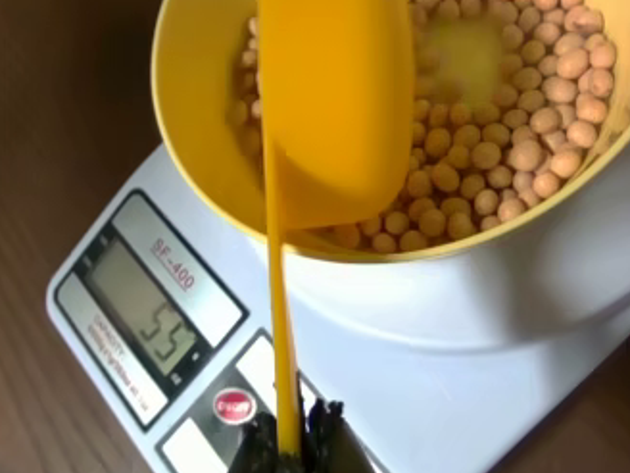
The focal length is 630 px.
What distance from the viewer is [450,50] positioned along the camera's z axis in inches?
6.70

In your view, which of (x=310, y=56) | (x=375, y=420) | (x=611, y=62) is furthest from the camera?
(x=375, y=420)

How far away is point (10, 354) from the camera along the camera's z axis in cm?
24.8

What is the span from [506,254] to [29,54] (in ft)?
0.799

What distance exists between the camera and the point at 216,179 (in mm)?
150

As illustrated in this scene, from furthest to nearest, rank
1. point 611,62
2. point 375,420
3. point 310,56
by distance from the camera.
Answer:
point 375,420, point 611,62, point 310,56

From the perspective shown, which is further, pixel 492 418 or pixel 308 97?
pixel 492 418

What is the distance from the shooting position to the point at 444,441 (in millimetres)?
167

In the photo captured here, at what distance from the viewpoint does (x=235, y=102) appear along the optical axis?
0.172 metres

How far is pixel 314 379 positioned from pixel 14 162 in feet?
0.594

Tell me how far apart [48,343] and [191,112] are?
0.442 feet

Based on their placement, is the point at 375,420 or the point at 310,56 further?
the point at 375,420

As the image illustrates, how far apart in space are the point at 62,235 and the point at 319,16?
0.175 m

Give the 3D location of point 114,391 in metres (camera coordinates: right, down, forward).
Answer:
(-0.070, 0.054, 0.211)

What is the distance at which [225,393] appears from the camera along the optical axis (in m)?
0.194

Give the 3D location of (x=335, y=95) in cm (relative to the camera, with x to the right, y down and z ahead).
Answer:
(0.4, -2.8, 12.3)

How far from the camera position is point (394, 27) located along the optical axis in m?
0.128

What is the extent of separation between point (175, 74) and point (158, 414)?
0.362 ft

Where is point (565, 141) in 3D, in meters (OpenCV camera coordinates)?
(0.059, -0.022, 0.152)

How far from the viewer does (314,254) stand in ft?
0.456

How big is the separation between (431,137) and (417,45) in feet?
0.093

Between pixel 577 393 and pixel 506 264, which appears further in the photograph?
pixel 577 393

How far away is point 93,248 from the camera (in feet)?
0.738
